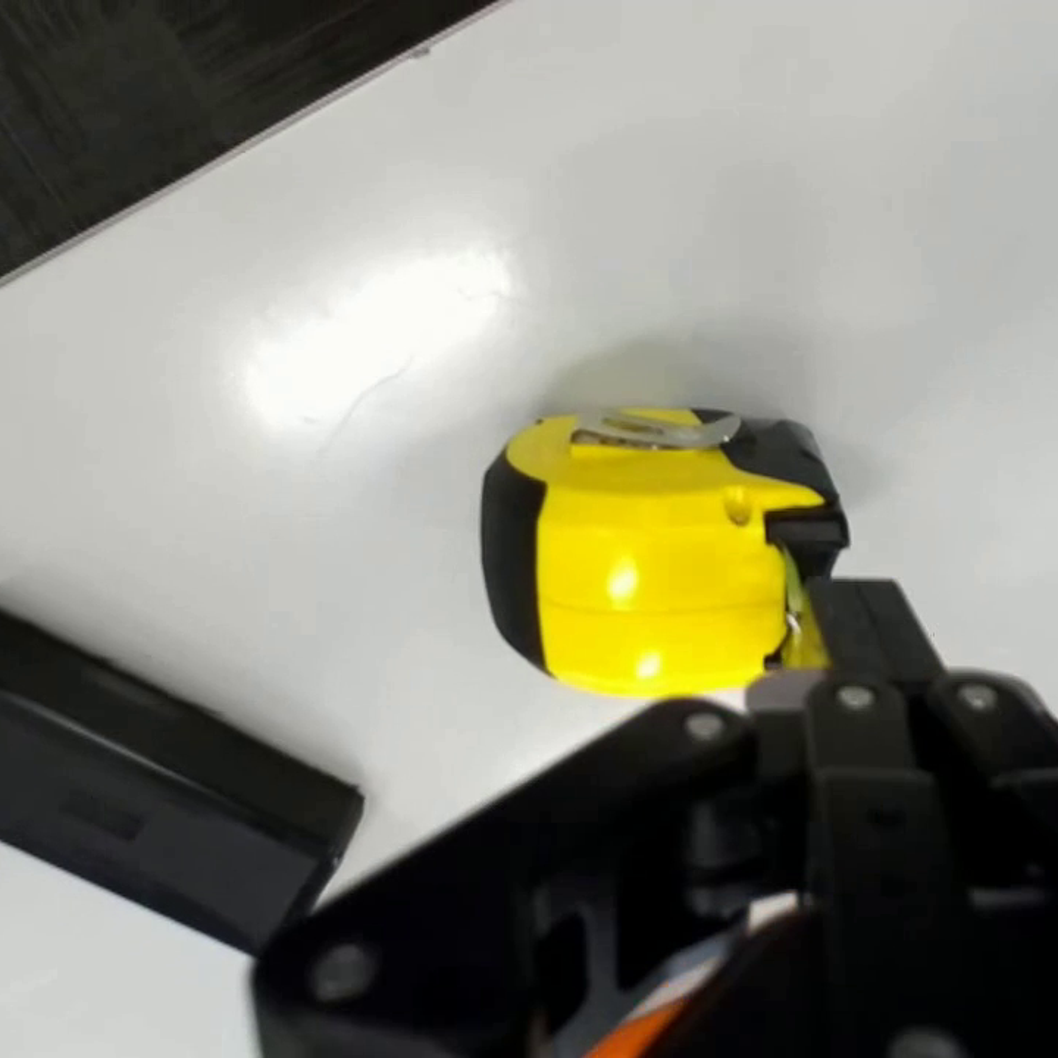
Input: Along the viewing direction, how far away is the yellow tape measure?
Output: Approx. 0.199 m.
